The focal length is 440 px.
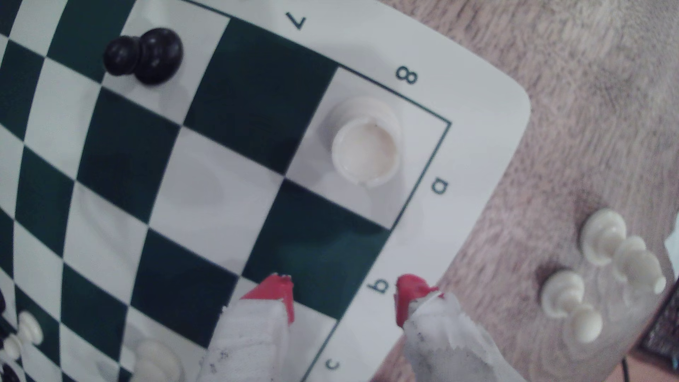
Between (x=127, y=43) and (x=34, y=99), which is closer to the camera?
(x=127, y=43)

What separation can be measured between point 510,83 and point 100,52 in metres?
0.13

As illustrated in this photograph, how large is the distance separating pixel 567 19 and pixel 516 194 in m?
0.06

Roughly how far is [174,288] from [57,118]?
7.9 centimetres

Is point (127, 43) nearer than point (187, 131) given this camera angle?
Yes

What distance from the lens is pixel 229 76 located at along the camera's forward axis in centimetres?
11.9

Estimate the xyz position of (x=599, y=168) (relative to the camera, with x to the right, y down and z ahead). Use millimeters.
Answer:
(83, -11, 127)

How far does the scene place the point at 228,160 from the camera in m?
0.13

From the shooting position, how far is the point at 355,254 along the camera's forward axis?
135 millimetres

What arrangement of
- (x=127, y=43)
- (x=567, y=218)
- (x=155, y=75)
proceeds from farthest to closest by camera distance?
(x=567, y=218) > (x=155, y=75) > (x=127, y=43)

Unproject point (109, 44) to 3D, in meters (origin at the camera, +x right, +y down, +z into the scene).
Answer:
(-0.064, -0.041, 0.089)

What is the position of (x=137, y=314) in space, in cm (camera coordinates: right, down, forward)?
(-8.4, 4.4, 14.2)

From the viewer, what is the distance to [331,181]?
128 mm

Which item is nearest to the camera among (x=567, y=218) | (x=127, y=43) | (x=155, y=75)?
(x=127, y=43)

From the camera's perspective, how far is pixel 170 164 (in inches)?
4.98

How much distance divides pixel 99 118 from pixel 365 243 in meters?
0.10

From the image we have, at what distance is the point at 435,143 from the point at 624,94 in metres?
0.07

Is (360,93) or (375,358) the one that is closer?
(360,93)

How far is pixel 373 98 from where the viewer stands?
0.394 feet

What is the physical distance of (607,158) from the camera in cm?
12.6

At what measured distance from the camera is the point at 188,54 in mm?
117

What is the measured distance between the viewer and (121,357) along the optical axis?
14.9 cm

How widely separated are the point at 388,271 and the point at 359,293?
12mm
